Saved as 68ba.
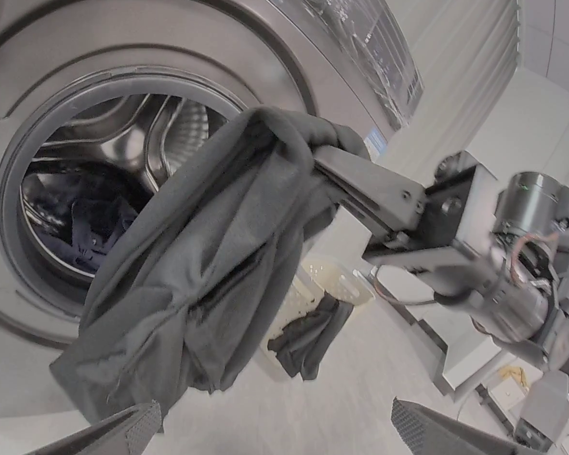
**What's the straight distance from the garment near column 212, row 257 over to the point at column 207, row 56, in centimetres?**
Approximately 18.8 cm.

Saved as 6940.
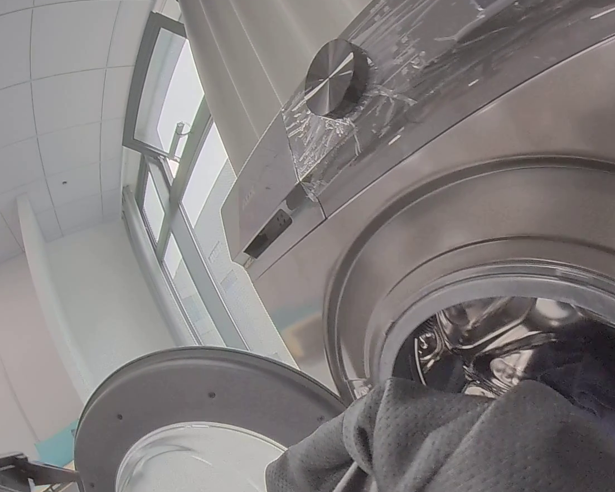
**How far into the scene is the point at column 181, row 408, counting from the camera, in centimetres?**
About 30.2 cm from the camera.

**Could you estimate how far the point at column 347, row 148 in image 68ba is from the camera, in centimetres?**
14.5 cm or so.

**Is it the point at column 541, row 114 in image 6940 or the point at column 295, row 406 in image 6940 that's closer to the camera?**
the point at column 541, row 114 in image 6940

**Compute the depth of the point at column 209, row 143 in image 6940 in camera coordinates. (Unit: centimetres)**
Somewhere near 211.5 cm.

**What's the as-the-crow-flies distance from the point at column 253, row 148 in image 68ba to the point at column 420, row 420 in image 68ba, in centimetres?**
Best guess: 13.6 cm.

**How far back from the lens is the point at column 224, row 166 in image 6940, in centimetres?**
Looks like 204.2 cm.

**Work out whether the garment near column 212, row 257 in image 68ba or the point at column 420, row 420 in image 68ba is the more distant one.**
The garment near column 212, row 257 in image 68ba is the farther one.

